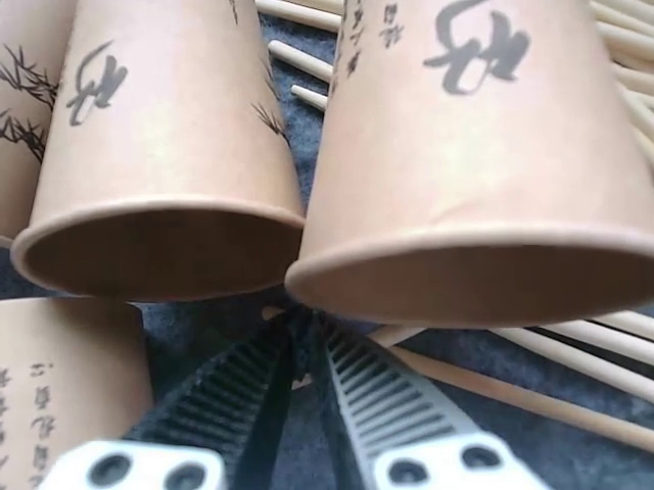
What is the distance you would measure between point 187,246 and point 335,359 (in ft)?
0.244

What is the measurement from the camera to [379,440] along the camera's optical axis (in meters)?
0.080

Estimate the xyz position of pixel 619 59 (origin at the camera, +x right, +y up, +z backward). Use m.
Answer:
(0.087, 0.055, -0.137)

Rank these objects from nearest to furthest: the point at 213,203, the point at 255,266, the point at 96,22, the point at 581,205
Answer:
the point at 581,205
the point at 213,203
the point at 96,22
the point at 255,266

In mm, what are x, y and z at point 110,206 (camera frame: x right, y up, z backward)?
(-39, 7, -84)

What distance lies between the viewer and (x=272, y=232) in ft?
0.495

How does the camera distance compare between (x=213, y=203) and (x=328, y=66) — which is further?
(x=328, y=66)

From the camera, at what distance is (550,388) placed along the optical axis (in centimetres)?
13.4

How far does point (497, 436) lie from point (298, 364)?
6.1cm

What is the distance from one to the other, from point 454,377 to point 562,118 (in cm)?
8.6

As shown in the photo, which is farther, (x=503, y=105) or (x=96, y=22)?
(x=96, y=22)

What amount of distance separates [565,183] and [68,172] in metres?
0.089

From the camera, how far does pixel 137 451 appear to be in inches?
2.75

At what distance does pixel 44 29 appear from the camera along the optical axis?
0.135 meters

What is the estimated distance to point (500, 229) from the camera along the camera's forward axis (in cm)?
6.5

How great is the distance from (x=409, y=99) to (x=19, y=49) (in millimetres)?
118

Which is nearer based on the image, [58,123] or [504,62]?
[504,62]

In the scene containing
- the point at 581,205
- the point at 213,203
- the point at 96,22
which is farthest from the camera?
the point at 96,22

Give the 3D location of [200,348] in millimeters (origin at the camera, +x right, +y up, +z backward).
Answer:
(-44, -37, -161)

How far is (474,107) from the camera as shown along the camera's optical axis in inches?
2.93

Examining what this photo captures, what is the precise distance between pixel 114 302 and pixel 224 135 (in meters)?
0.066

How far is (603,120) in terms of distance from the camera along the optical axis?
76 mm

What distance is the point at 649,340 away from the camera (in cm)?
12.9
